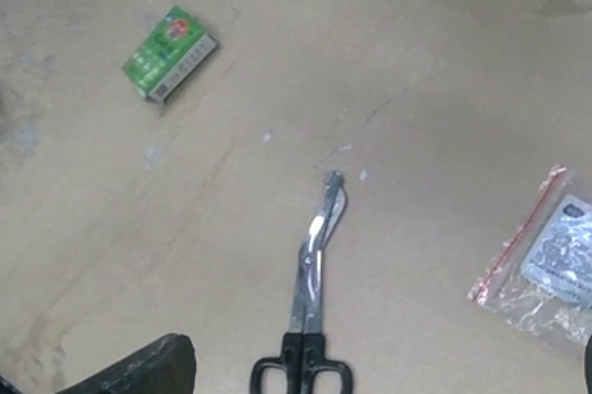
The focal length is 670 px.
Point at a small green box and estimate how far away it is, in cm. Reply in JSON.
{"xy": [178, 45], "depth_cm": 43.0}
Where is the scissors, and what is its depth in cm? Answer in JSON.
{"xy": [304, 362], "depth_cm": 39.0}
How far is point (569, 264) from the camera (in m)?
0.36
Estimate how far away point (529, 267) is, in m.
0.37
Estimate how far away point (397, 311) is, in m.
0.38
